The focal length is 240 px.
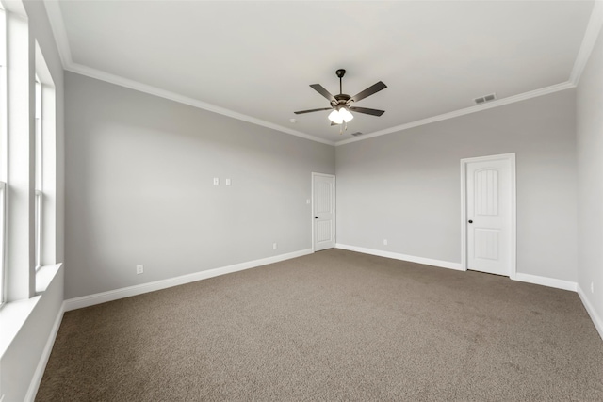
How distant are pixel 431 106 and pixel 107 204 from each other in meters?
5.15

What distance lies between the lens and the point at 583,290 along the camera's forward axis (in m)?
2.99

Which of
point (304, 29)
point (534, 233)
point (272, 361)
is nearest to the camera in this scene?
point (272, 361)

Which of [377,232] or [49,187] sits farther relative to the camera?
[377,232]

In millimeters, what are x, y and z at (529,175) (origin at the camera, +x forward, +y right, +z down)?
(3723, 3539, -396)

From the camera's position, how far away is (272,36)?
7.82 ft

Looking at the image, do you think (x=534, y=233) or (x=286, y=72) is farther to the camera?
(x=534, y=233)

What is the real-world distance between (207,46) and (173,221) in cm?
243

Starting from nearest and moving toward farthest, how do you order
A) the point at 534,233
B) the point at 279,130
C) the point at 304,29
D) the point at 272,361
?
1. the point at 272,361
2. the point at 304,29
3. the point at 534,233
4. the point at 279,130

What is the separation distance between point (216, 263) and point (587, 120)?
5.35m

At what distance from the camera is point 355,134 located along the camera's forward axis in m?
5.71

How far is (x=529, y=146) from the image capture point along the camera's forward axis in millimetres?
3719

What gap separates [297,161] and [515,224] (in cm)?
413

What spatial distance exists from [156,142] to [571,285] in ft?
20.5

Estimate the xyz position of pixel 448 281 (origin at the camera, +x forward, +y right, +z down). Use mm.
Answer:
(3787, 2333, 1282)

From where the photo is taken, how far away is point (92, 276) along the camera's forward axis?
9.81 ft

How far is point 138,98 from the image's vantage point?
11.0ft

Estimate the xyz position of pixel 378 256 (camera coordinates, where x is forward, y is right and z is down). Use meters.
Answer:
(5.50, 1.76, 1.28)

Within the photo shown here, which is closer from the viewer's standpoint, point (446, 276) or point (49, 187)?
point (49, 187)

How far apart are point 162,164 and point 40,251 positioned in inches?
65.6

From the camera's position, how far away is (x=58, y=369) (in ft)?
6.07

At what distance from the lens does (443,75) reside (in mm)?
3113

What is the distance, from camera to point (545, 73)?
3.10 meters
